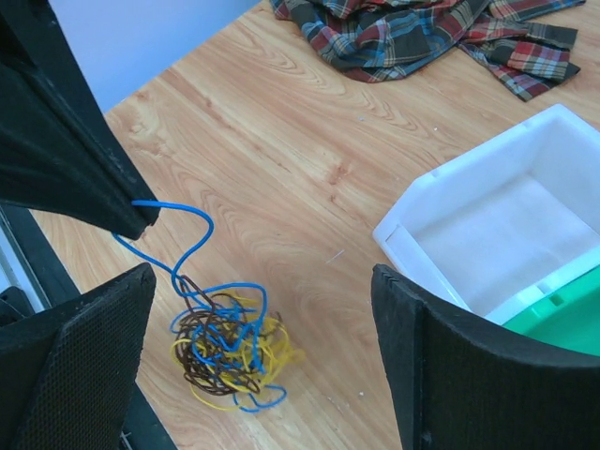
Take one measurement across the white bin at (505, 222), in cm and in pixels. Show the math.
True size ≈ 12.2 cm
Edge pixels: (484, 142), (567, 282)
Size in pixels = √((567 - 484)² + (282 - 142)²) = 163 px
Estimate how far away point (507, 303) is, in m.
0.267
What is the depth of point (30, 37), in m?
0.107
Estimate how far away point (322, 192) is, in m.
0.424
